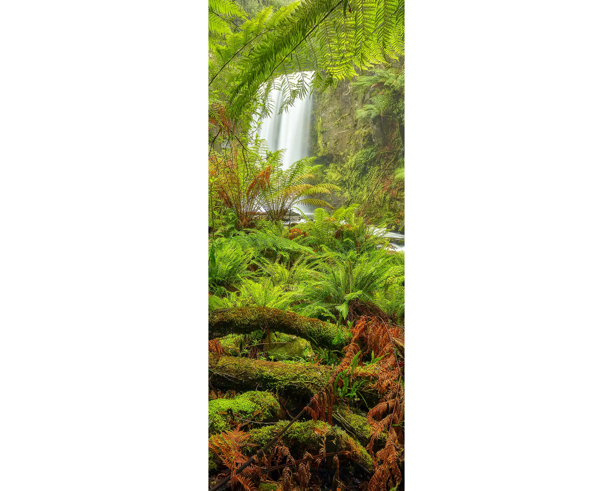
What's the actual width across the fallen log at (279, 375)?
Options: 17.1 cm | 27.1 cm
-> 27.1 cm
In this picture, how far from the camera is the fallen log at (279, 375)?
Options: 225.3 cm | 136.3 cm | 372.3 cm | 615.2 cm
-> 372.3 cm
